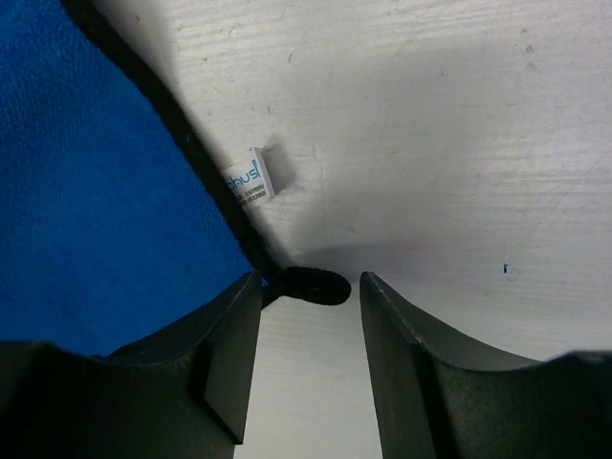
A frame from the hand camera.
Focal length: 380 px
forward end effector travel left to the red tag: Not in frame
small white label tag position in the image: 253,177
